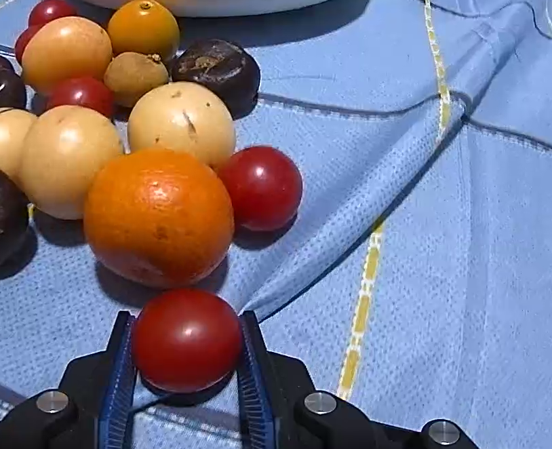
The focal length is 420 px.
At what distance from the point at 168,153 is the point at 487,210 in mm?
140

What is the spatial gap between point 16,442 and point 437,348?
13.0cm

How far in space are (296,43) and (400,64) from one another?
0.206 feet

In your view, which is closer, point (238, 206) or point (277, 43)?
point (238, 206)

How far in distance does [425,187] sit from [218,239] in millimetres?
103

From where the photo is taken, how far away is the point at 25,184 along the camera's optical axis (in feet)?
0.421

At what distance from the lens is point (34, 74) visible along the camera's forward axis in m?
0.158

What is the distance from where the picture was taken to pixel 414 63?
0.748ft

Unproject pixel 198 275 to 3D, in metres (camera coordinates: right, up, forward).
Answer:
(-0.022, -0.015, 0.119)

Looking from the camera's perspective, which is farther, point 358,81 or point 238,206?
point 358,81

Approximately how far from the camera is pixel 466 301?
147mm

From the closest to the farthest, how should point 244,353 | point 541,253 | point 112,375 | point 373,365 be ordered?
point 112,375 → point 244,353 → point 373,365 → point 541,253

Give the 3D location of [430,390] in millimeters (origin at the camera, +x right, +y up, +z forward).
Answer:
(54, -55, 127)

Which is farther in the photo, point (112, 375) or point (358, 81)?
point (358, 81)

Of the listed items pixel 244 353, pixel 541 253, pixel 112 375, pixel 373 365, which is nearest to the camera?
pixel 112 375

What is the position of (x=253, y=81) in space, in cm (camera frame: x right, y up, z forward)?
(-0.9, 6.4, 17.9)

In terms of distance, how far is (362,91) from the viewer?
20.7 centimetres

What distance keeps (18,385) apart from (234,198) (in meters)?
0.096

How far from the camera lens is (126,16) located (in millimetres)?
173

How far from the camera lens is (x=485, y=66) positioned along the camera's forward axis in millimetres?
204

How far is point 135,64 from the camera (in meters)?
0.167

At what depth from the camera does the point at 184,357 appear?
10.1 cm

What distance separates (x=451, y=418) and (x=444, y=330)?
0.104 ft
